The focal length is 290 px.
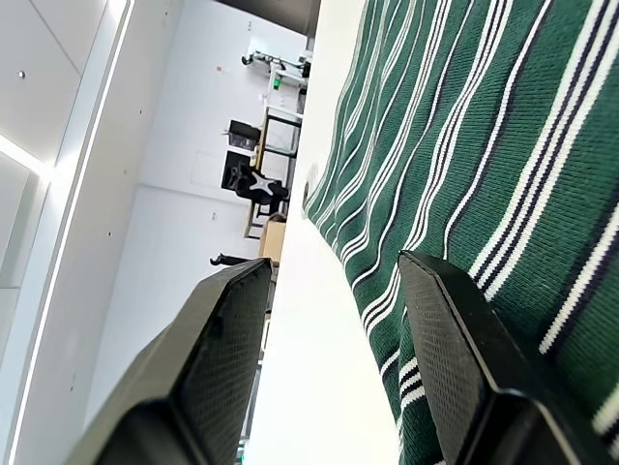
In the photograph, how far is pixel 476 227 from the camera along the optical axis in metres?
0.10

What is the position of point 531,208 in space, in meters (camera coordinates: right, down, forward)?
(0.056, -0.011, 0.079)

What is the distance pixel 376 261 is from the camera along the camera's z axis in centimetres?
16.3

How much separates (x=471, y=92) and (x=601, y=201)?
0.07 meters

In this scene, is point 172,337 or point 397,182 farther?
point 397,182

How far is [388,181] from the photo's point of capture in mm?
170

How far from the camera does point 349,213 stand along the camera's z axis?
0.728 ft

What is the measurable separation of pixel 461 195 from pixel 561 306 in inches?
1.96

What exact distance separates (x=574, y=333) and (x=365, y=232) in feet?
0.42

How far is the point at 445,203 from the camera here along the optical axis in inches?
4.43

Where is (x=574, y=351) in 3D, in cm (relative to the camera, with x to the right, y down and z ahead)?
(5.5, 2.2, 6.4)

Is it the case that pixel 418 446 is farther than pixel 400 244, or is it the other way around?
pixel 400 244

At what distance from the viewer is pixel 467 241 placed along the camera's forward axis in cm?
9.8

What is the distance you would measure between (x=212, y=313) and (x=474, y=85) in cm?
11.9

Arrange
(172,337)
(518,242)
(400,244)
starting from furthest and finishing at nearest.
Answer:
(400,244) → (518,242) → (172,337)

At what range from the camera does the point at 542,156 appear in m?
0.08

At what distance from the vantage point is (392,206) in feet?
0.52

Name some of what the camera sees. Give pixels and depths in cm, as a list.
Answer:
- striped cloth (502, 145): 9.1 cm
